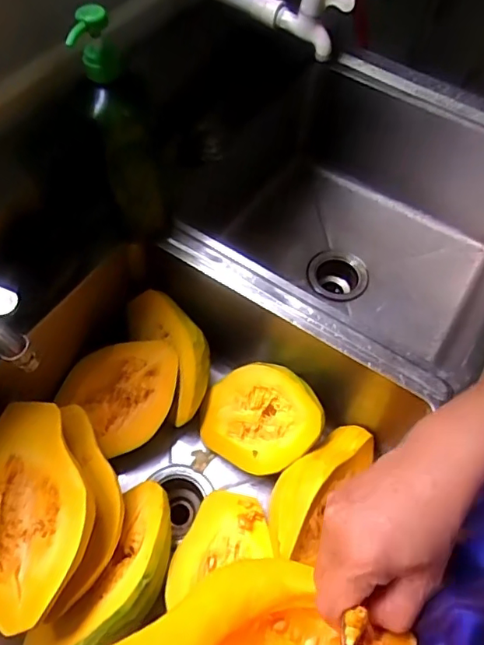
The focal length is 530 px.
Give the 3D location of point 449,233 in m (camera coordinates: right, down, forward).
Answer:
(0.444, -0.192, 1.119)

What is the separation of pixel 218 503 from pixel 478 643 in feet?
1.59

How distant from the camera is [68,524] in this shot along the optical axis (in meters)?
0.58

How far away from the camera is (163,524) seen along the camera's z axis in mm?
652

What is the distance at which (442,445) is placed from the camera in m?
0.35

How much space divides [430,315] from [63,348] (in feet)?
2.18

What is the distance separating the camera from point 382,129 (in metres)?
1.00

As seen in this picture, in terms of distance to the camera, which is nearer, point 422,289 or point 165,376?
point 165,376

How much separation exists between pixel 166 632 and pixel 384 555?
5.23 inches

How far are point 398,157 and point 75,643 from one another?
38.68 inches

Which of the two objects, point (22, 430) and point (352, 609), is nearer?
point (352, 609)

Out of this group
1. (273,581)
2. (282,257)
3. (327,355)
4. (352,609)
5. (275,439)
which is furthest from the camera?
(282,257)

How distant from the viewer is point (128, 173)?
2.117ft

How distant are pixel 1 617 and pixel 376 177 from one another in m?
1.02

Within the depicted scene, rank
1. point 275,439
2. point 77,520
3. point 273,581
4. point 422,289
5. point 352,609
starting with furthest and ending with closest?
point 422,289 → point 275,439 → point 77,520 → point 273,581 → point 352,609

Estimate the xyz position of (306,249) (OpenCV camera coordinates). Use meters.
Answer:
(0.163, -0.185, 1.329)

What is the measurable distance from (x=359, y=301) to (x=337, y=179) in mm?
314

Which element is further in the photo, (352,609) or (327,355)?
(327,355)

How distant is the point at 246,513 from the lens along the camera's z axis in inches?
28.69

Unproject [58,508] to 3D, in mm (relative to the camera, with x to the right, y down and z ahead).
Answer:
(-203, 205, 590)

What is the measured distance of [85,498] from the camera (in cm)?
58.9

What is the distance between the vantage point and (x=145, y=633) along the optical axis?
0.30 m

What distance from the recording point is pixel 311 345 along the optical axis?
692 millimetres
